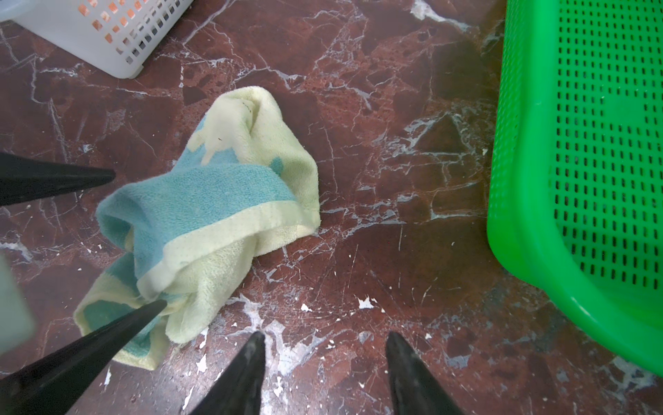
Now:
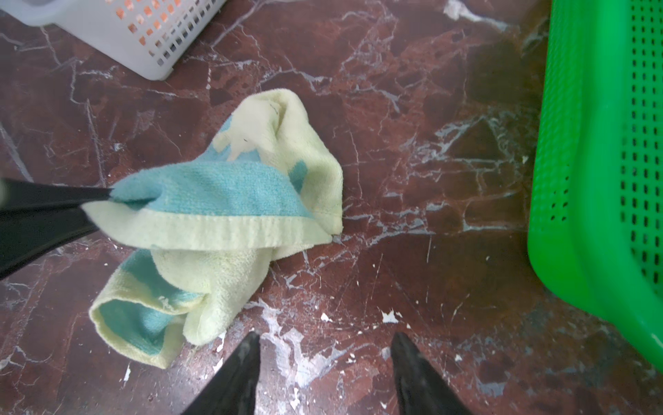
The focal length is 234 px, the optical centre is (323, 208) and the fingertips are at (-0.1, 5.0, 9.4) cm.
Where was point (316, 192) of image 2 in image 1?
[293, 187]
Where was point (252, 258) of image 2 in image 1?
[238, 250]
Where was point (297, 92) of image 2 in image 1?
[270, 90]
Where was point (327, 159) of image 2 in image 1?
[302, 155]
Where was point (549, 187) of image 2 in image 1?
[502, 176]
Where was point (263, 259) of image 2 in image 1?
[248, 254]
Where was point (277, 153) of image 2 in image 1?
[253, 151]
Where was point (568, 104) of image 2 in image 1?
[516, 101]
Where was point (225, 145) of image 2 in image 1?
[199, 145]
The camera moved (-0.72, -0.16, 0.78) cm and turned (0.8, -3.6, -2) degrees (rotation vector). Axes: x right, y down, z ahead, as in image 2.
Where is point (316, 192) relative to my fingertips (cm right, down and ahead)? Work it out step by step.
In image 1: (293, 187)
Lens distortion: small
Without the rotation = (293, 187) rotated by (-0.8, 3.6, 2) degrees = (309, 190)
Parallax in x = 309 - 316 = -7 px, too small to triangulate
Depth by eye ≈ 19.7 cm
Right of the camera = (x - centre x) * depth / focal length = (316 - 323) * 19.7 / 234 = -0.6 cm
Down from the camera = (y - centre y) * depth / focal length = (192 - 208) * 19.7 / 234 = -1.3 cm
Offset = (right, down, depth) - fingertips = (-0.6, -1.3, 19.7) - (-0.1, 5.0, 9.4) = (-0.5, -6.3, 10.3) cm
Between the fingers? no
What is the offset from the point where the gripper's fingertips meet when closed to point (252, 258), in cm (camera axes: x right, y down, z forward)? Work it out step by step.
In image 1: (238, 250)
Lens distortion: small
Without the rotation = (238, 250) rotated by (-0.8, 3.6, 2) degrees = (253, 250)
Parallax in y = 250 - 258 = -8 px, too small to triangulate
Depth by eye ≈ 14.7 cm
Right of the camera ≈ -4.4 cm
Down from the camera ≈ 2.9 cm
Offset = (right, down, depth) - fingertips = (-4.4, 2.9, 14.7) - (-0.1, 5.0, 9.4) = (-4.3, -2.1, 5.3) cm
Between the fingers? no
